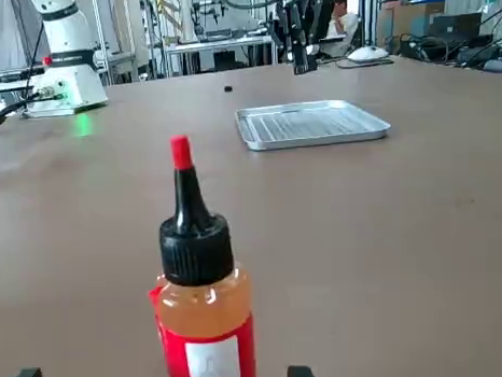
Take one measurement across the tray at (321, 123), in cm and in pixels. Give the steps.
Real size: about 20.1 cm
Edge pixels: (239, 130), (377, 117)
Size in pixels = sqrt((377 - 239)^2 + (130 - 117)^2) = 139 px
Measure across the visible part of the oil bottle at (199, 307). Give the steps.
Real size: about 3.0 cm
Edge pixels: (155, 311), (250, 304)
Size in pixels = sqrt((250 - 155)^2 + (311 - 304)^2) = 95 px
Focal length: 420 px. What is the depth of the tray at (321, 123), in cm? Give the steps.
Depth = focal length * real size / size in pixels = 420 * 20.1 / 139 = 60.7 cm
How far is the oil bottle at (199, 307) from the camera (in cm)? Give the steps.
Depth = focal length * real size / size in pixels = 420 * 3.0 / 95 = 13.3 cm
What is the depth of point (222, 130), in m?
0.71
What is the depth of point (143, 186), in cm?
48.8
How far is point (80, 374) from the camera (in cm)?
22.1
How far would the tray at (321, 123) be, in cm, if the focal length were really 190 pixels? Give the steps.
Depth = focal length * real size / size in pixels = 190 * 20.1 / 139 = 27.5 cm
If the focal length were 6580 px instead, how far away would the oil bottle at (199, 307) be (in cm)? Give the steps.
Depth = focal length * real size / size in pixels = 6580 * 3.0 / 95 = 207.8 cm
